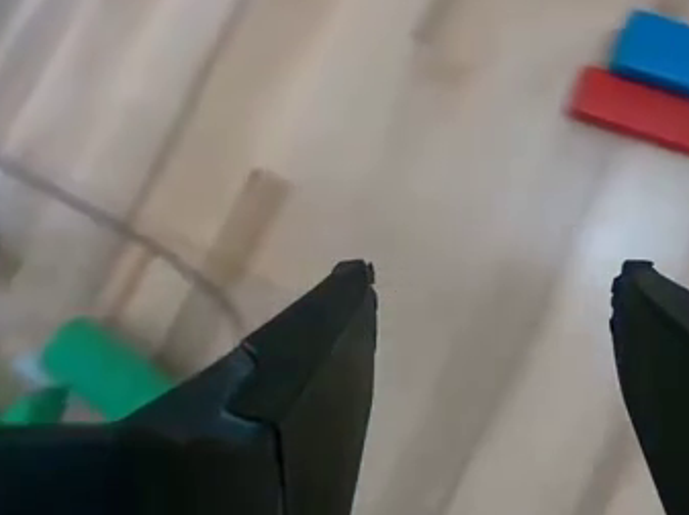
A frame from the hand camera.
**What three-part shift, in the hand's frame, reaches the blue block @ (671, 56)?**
102 millimeters to the right, then 1 millimeter up, then 219 millimeters forward.

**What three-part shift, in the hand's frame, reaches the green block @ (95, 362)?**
170 millimeters to the left, then 133 millimeters down, then 163 millimeters forward.

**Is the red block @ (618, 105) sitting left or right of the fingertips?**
Right.

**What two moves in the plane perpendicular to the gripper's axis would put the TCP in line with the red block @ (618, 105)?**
Aligning the claw with the red block @ (618, 105) in the end effector's frame takes 79 millimeters to the right and 24 millimeters down.

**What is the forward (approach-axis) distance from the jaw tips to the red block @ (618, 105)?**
223 millimeters.

